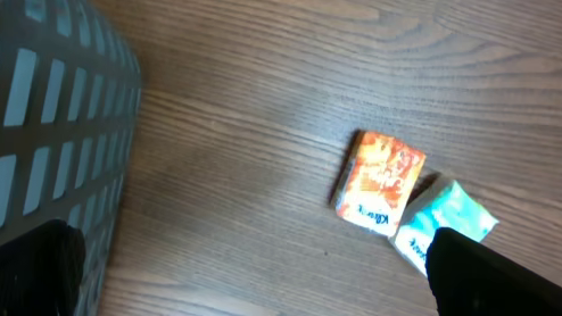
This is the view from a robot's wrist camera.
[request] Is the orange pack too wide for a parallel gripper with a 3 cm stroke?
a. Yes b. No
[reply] a
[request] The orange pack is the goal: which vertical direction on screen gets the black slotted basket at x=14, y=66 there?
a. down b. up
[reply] a
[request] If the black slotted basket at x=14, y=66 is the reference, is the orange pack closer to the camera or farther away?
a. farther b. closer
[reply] a
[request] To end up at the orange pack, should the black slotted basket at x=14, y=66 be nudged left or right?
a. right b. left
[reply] a
